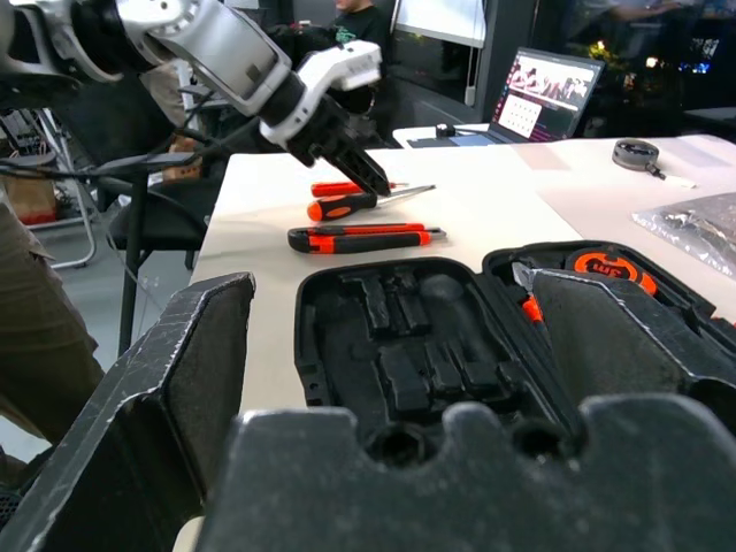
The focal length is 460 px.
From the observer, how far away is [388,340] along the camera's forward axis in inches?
12.09

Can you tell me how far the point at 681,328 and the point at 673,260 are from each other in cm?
43.4

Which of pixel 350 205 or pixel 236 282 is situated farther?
pixel 350 205

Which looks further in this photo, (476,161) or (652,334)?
(476,161)

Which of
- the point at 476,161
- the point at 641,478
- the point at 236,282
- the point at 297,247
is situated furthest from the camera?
the point at 476,161

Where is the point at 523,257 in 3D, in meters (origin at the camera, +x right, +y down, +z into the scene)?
(0.134, -0.015, 0.378)

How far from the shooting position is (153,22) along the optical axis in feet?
1.009

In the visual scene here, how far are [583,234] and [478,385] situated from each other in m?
0.282

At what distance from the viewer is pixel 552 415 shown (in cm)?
24.2

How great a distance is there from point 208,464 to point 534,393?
0.227 metres

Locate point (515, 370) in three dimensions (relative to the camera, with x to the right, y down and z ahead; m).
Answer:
(0.091, 0.057, 0.270)

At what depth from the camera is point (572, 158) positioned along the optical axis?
661 mm

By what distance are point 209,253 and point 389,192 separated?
194 mm

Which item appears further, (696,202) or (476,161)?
(476,161)

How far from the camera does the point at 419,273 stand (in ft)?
1.192

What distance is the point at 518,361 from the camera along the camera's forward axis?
27.8 cm

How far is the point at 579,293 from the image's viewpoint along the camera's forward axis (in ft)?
0.274

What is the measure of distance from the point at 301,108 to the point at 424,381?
23.6 centimetres

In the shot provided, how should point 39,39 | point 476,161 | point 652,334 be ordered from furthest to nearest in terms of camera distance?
point 476,161
point 39,39
point 652,334

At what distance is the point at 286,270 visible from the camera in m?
0.407

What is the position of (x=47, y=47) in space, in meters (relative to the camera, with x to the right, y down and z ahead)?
(-0.217, -0.157, 0.312)

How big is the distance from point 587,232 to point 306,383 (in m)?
0.349

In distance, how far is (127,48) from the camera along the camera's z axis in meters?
0.330
